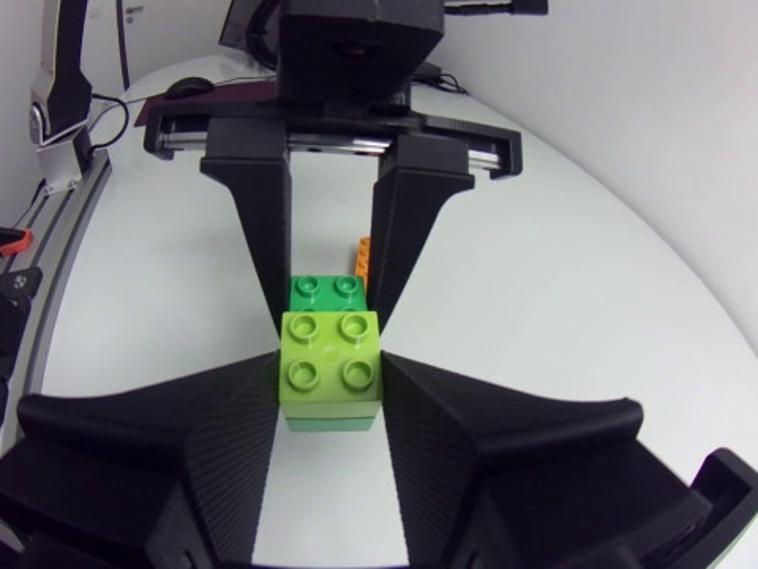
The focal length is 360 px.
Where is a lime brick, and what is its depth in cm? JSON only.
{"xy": [330, 364], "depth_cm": 11.5}
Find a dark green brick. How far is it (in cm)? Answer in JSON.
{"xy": [326, 291], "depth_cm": 14.4}
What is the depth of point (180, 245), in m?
0.343
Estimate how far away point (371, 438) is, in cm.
21.4
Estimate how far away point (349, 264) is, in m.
0.337
